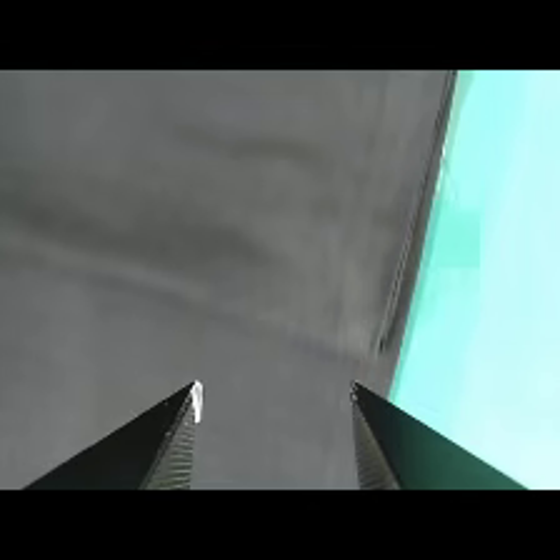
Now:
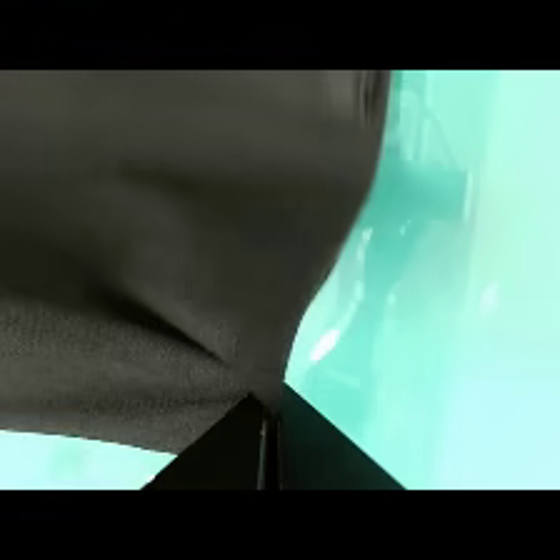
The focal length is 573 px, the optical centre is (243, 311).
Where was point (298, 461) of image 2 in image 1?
on the gripper
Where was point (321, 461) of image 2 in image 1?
on the gripper
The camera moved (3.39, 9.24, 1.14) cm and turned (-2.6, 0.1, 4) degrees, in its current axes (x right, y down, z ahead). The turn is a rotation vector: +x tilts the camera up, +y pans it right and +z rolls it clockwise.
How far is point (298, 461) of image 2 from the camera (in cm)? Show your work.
Match in image 1: it moves with the camera, so can't triangulate
Estimated depth ≈ 13.9 cm
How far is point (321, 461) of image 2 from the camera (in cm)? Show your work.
Match in image 1: it moves with the camera, so can't triangulate
Estimated depth ≈ 13.7 cm
